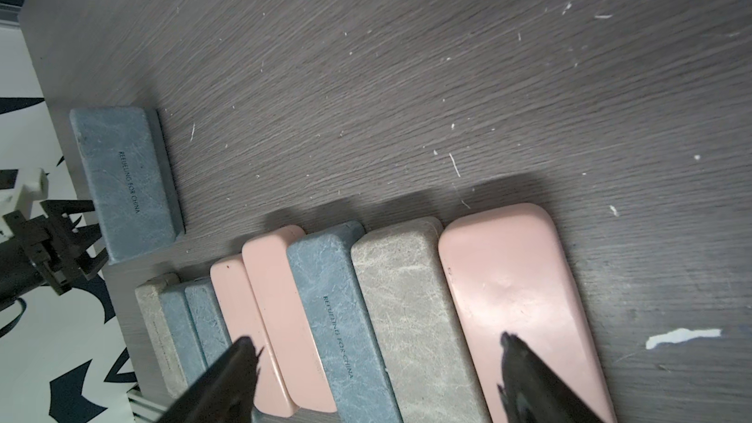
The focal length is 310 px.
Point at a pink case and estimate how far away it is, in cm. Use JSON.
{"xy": [514, 291], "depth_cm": 17.6}
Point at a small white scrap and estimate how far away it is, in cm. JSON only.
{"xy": [682, 334], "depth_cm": 16.8}
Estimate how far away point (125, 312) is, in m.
0.60
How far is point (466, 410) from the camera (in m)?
0.21
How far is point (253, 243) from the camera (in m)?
0.30
